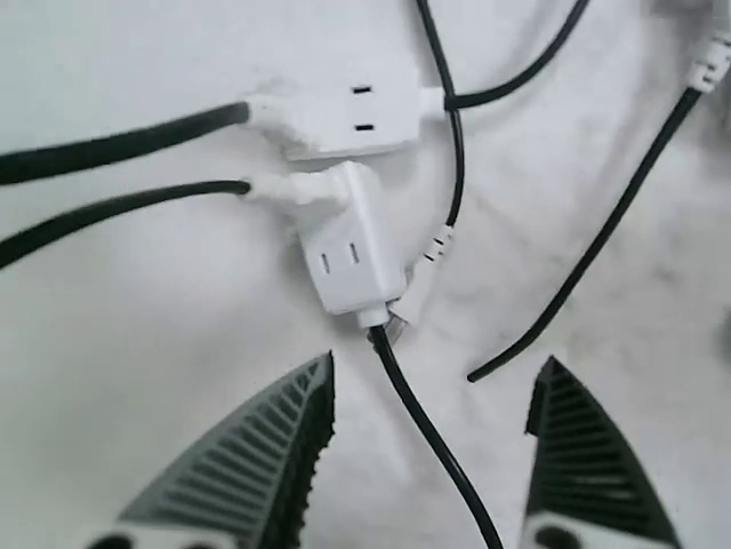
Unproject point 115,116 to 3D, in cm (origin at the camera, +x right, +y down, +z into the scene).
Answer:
(-8.2, -5.2, 18.1)

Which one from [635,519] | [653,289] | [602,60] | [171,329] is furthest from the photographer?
[171,329]

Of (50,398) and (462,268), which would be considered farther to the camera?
(50,398)

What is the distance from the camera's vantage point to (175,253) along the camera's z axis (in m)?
0.20

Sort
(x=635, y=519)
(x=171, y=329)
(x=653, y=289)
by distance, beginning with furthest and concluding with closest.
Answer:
(x=171, y=329) > (x=653, y=289) > (x=635, y=519)

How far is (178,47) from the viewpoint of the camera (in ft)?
0.56

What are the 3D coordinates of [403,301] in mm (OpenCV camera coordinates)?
(18, 12, 185)

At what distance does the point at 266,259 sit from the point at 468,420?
3.97 inches

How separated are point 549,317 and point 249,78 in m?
0.13

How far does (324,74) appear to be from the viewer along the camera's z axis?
0.17 meters

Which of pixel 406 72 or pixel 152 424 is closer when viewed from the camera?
pixel 406 72

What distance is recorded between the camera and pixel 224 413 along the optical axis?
217 millimetres

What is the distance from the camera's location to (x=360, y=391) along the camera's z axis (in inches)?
8.12

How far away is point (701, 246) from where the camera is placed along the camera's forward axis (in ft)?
0.57

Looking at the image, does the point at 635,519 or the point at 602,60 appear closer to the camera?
the point at 635,519

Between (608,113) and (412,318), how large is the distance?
9.1cm

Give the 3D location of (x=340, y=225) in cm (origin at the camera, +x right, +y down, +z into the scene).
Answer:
(-0.4, -1.4, 17.3)

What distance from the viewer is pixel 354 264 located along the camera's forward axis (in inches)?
6.93

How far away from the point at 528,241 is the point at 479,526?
0.12 metres

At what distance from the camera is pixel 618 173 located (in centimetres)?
17.0

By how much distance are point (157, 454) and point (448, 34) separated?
203 millimetres

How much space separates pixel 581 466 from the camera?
0.09 m

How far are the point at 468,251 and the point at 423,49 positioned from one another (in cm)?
6.8
